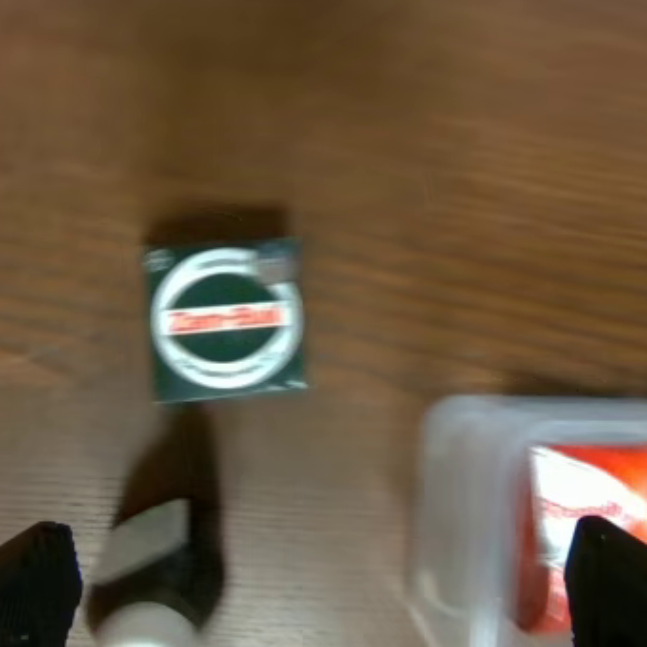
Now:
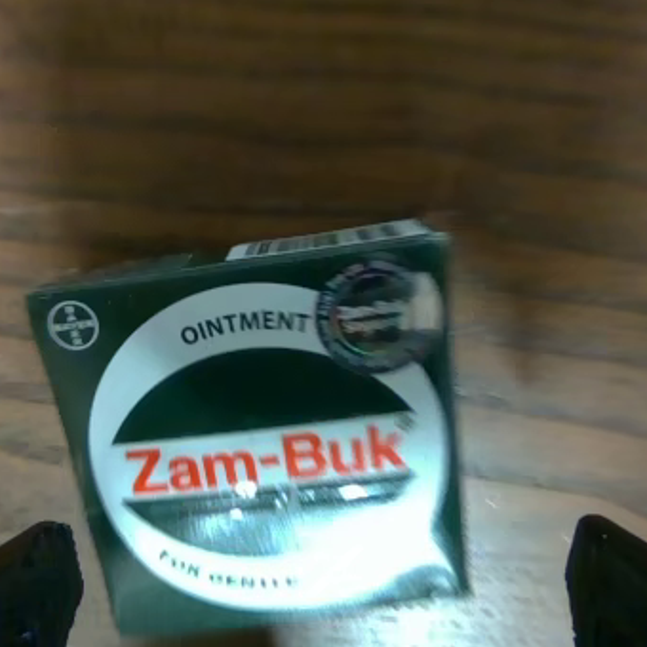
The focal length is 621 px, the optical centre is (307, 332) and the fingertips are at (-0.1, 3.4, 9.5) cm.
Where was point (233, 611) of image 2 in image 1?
[208, 389]
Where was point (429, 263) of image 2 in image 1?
[293, 247]
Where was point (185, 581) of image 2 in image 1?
[189, 373]
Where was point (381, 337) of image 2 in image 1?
[274, 271]
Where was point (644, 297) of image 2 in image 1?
[374, 281]
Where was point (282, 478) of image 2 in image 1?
[233, 325]
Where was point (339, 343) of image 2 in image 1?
[258, 272]
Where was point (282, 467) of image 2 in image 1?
[233, 321]
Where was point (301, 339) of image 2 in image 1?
[244, 270]
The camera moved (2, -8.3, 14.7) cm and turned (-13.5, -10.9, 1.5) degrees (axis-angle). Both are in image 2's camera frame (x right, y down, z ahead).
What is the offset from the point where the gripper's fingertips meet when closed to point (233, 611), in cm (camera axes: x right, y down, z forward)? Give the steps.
Match in image 1: (208, 389)
Lens distortion: small
Without the rotation = (208, 389) rotated by (13.5, 10.9, -1.5) degrees = (327, 243)
Parallax in y = 243 - 611 = -368 px
Pixels from centre = 243 - 332 = -89 px
Depth = (focal length × move down - pixels from centre × move ahead) / parallax = (621 × (-8.3) - (-89) × 14.7) / (-368) = (-5154.3 - (-1308.3)) / (-368) = -3846 / (-368) = 10.5 cm
Right of the camera = (x - centre x) × depth / focal length = (233 - 307) × 10.5 / 621 = -1.3 cm
Down from the camera = (y - centre y) × depth / focal length = (611 - 332) × 10.5 / 621 = 4.7 cm
Offset = (right, down, depth) - fingertips = (-1.3, 4.7, 10.5) - (-0.1, 3.4, 9.5) = (-1.2, 1.3, 1.0) cm
Between the fingers? maybe
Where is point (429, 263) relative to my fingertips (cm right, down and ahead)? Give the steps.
Match in image 1: (293, 247)
Lens distortion: small
Without the rotation = (293, 247) rotated by (13.5, 10.9, -1.5) degrees = (411, 86)
Parallax in y = 86 - 263 = -177 px
Pixels from centre = 86 - 332 = -246 px
Depth = (focal length × move down - pixels from centre × move ahead) / parallax = (621 × (-8.3) - (-246) × 14.7) / (-177) = (-5154.3 - (-3616.2)) / (-177) = -1538.1 / (-177) = 8.7 cm
Right of the camera = (x - centre x) × depth / focal length = (429 - 307) × 8.7 / 621 = 1.7 cm
Down from the camera = (y - centre y) × depth / focal length = (263 - 332) × 8.7 / 621 = -1.0 cm
Offset = (right, down, depth) - fingertips = (1.7, -1.0, 8.7) - (-0.1, 3.4, 9.5) = (1.8, -4.4, -0.8) cm
Between the fingers? no
